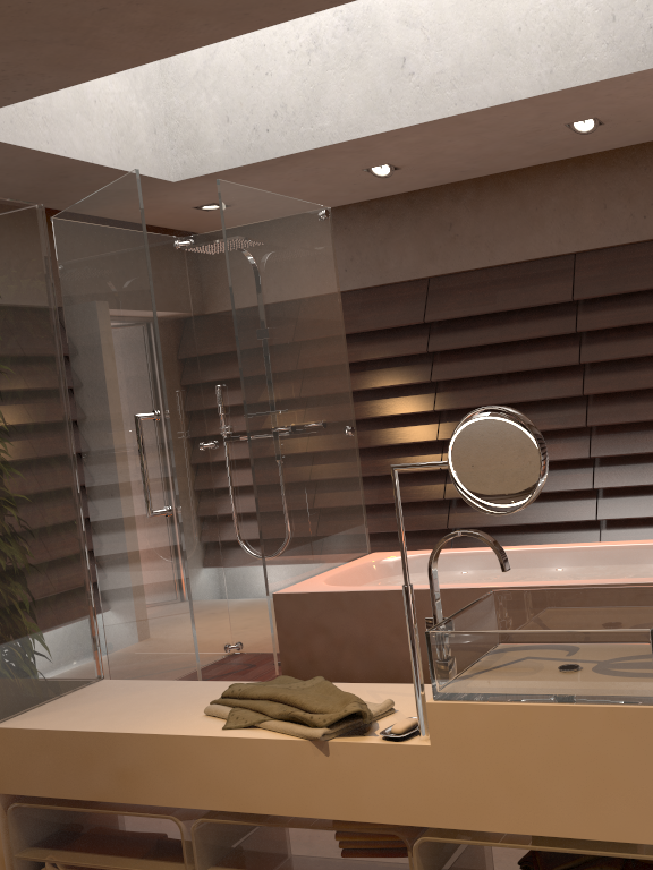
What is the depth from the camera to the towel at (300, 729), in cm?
206.7
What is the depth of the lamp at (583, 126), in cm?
503.7
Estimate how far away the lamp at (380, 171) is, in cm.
550.5
